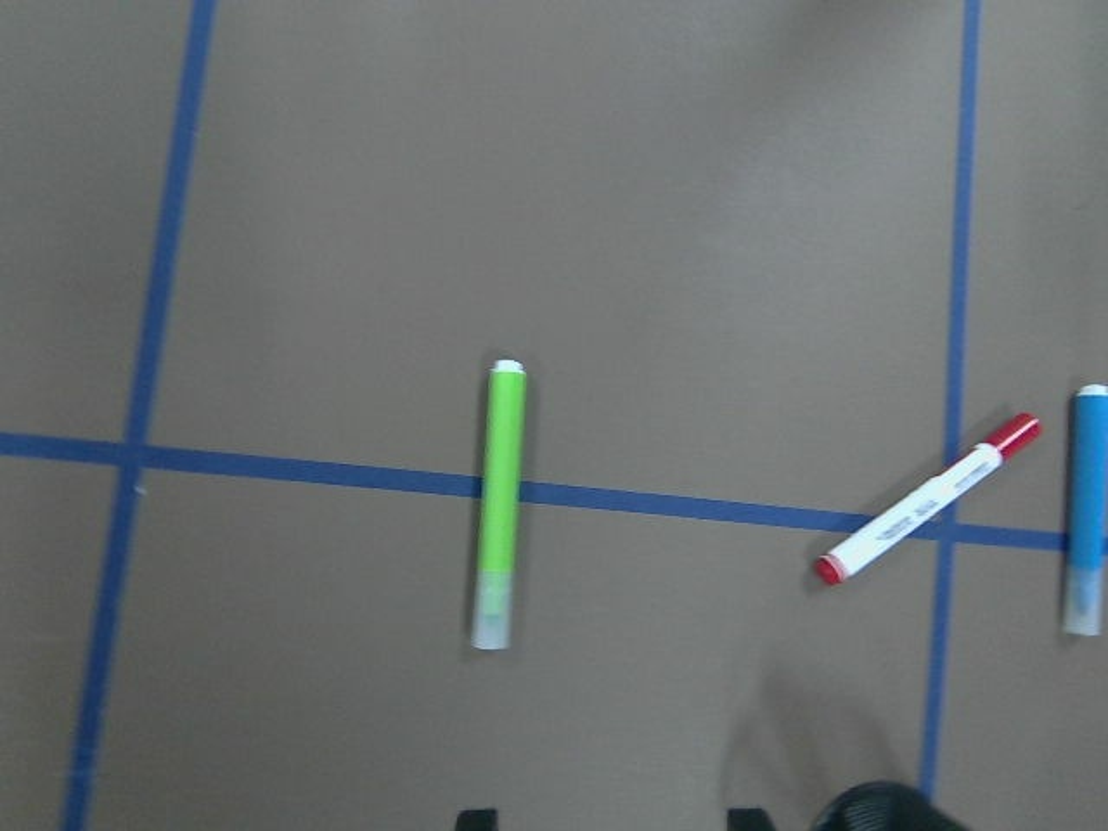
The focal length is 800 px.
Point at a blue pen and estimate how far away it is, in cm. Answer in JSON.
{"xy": [1091, 407], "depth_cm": 43.9}
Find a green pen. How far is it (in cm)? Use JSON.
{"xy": [506, 380], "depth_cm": 37.1}
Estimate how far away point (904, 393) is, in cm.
42.5
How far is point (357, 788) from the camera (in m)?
0.36
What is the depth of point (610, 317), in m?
0.40
